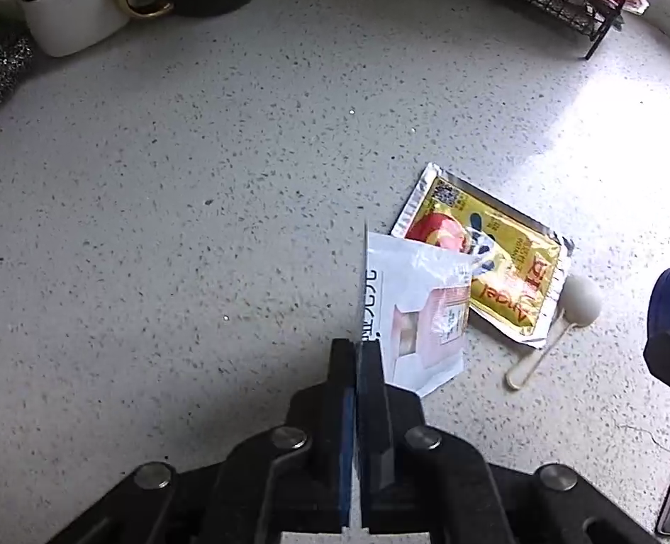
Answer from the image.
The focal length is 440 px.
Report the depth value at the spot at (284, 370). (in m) 0.202 m.
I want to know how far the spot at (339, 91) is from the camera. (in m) 0.247 m.
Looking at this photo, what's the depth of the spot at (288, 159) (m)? 0.232 m.
